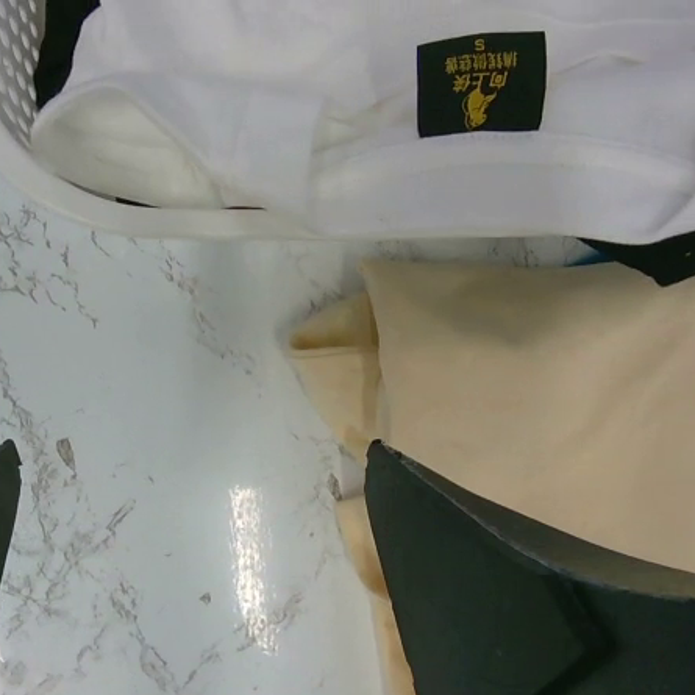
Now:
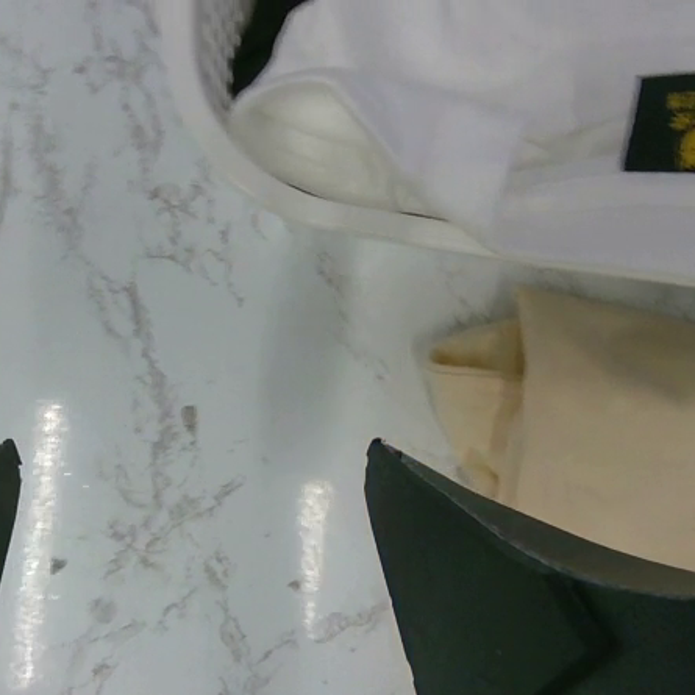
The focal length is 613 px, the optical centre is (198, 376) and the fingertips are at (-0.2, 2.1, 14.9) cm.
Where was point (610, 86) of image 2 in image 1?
[400, 57]
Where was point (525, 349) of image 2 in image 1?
[376, 319]
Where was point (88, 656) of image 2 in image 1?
out of view
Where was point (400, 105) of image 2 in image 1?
[199, 101]
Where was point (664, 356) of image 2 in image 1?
[500, 305]
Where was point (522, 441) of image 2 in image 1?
[388, 408]
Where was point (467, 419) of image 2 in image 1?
[338, 397]
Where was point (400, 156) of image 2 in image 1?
[207, 152]
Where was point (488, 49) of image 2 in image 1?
[280, 35]
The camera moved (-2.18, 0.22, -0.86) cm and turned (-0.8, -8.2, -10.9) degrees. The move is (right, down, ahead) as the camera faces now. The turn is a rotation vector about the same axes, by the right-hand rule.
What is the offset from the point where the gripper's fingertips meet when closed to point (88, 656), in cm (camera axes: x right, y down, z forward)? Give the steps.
Same point in image 1: out of view, so can't triangulate
Estimated depth ≈ 30.7 cm
Right of the camera ≈ -5.6 cm
Down from the camera ≈ 14.2 cm
Offset = (right, down, depth) - fingertips = (-5.6, 14.2, 30.7) - (-0.2, 2.1, 14.9) = (-5.4, 12.1, 15.8) cm
Would closing now pinch that exact spot? no
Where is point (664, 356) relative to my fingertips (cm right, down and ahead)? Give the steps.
Same point in image 1: (500, 305)
Lens distortion: small, but the parallax is too slight for a reliable depth
Estimated depth ≈ 24.0 cm
Right of the camera ≈ 18.5 cm
Down from the camera ≈ -0.8 cm
Offset = (right, down, depth) - fingertips = (18.5, -0.8, 24.0) - (-0.2, 2.1, 14.9) = (18.7, -2.9, 9.1) cm
Would closing now pinch that exact spot? no
